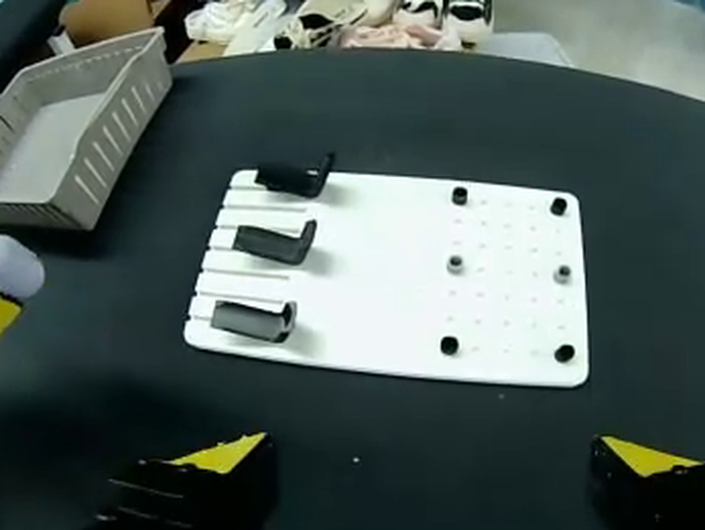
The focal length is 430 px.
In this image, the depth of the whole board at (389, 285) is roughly 30.7 centimetres.
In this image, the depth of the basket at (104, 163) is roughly 39.3 centimetres.
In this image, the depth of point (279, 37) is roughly 75.7 centimetres.
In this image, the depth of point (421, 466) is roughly 25.7 centimetres.
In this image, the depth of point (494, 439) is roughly 25.6 centimetres.
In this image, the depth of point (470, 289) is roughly 29.6 centimetres.
